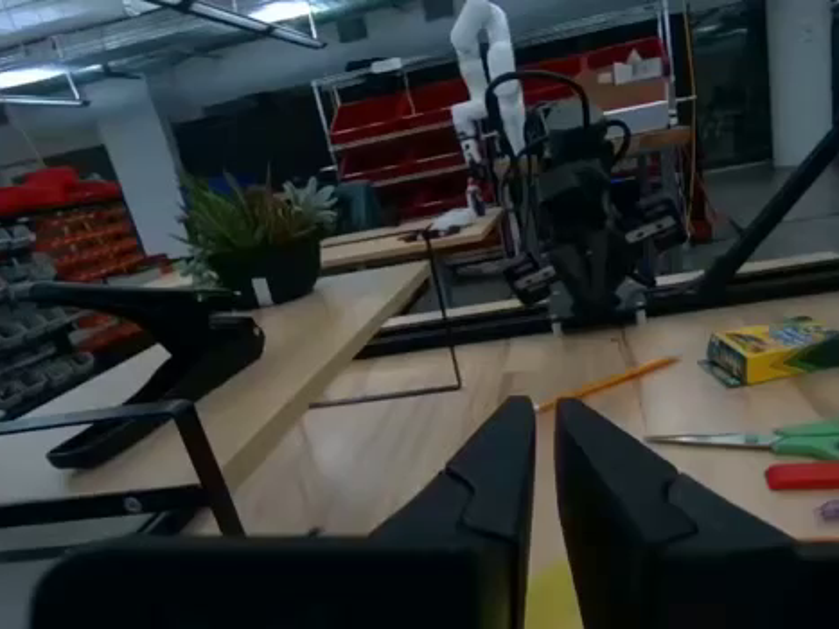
> If I add a logo on one half, which half makes it overlap the red eraser, right or left?
right
> For someone facing the lens head-on, which arm, left or right, would have to reach across their body to touch the red eraser?
right
